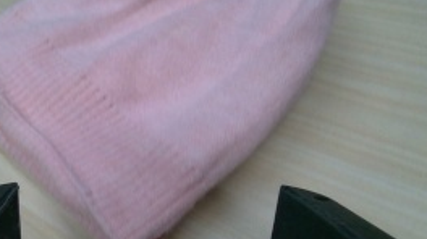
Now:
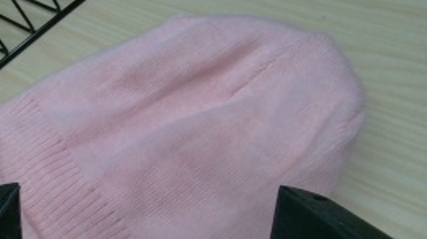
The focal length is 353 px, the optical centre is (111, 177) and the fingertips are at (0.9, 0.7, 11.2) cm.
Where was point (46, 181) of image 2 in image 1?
[35, 76]
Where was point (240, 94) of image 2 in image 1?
out of view
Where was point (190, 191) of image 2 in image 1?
[181, 71]
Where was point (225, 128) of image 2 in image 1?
[212, 15]
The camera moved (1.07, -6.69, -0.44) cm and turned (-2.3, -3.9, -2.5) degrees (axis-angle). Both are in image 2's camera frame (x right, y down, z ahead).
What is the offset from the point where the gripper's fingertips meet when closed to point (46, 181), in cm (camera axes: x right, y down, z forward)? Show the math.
Match in image 1: (35, 76)
Lens distortion: small
Without the rotation = (35, 76) rotated by (2.3, 3.9, 2.5) degrees = (64, 59)
Disparity in y = 59 - 181 = -122 px
Pixels from centre = 59 - 177 = -118 px
Depth = (focal length × move down - pixels from centre × move ahead) / disparity = (353 × (-6.69) - (-118) × (-0.44)) / (-122) = (-2361.57 - 51.92) / (-122) = -2413.49 / (-122) = 19.8 cm
Right of the camera = (x - centre x) × depth / focal length = (46 - 111) × 19.8 / 353 = -3.6 cm
Down from the camera = (y - centre y) × depth / focal length = (181 - 177) × 19.8 / 353 = 0.2 cm
From the fingertips = (right, down, depth) - fingertips = (-3.6, 0.2, 19.8) - (0.9, 0.7, 11.2) = (-4.5, -0.5, 8.6) cm
Between the fingers? no
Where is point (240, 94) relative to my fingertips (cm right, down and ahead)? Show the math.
Match in image 1: out of view, so can't triangulate
Depth by eye ≈ 19.9 cm
Right of the camera = (x - centre x) × depth / focal length = (240 - 111) × 19.9 / 353 = 7.3 cm
Down from the camera = (y - centre y) × depth / focal length = (94 - 177) × 19.9 / 353 = -4.7 cm
From the fingertips = (right, down, depth) - fingertips = (7.3, -4.7, 19.9) - (0.9, 0.7, 11.2) = (6.4, -5.4, 8.7) cm
Between the fingers? no
